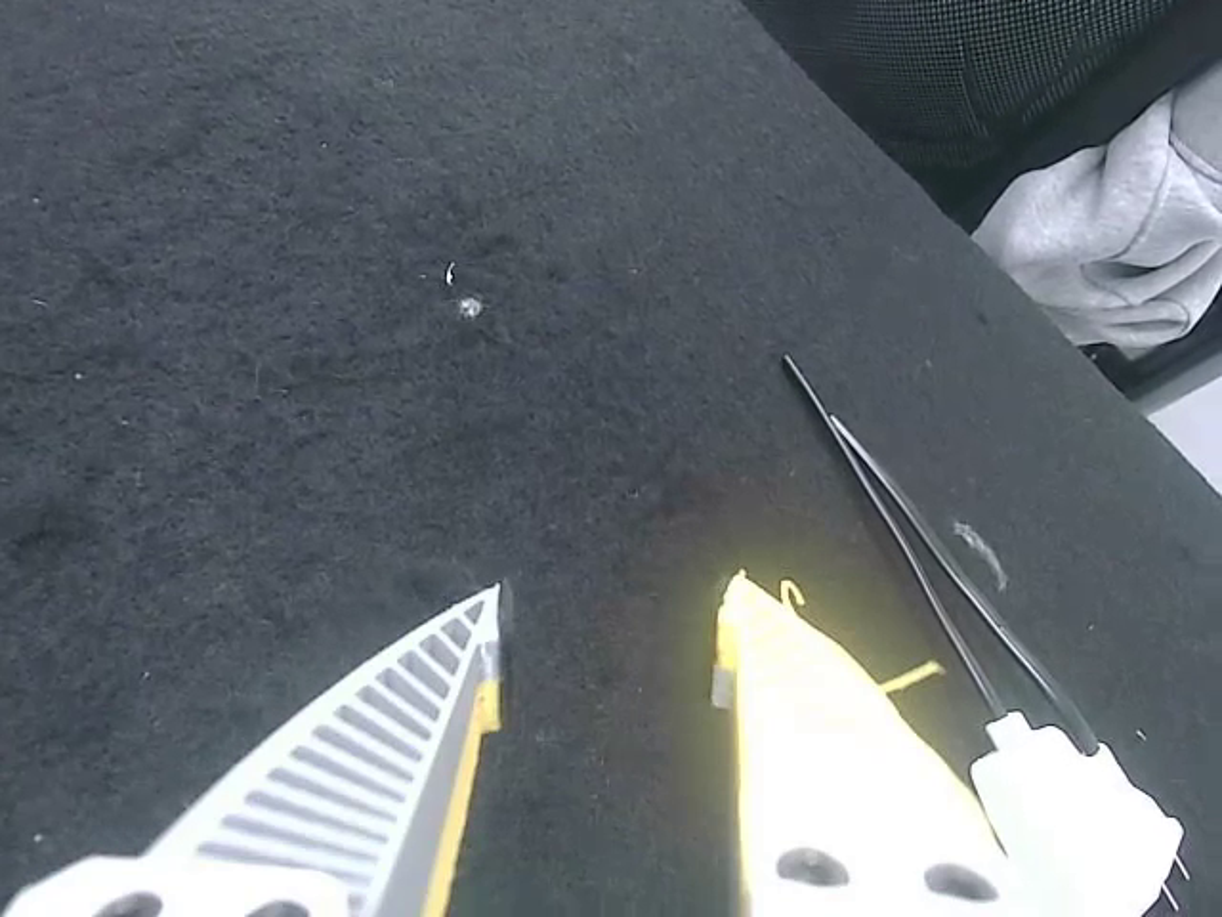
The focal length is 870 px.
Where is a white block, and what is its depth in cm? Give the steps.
Position in the image: (1070, 824)
Edges: (980, 797), (1170, 865)
Size in the image = √((1170 - 980)² + (865 - 797)²) = 202 px
True size ≈ 5.6 cm
Depth = focal length · true size / size in the image = 870 · 5.6 / 202 = 24.1 cm
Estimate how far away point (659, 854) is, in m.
0.195
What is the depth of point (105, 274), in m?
0.197
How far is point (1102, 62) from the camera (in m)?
0.470
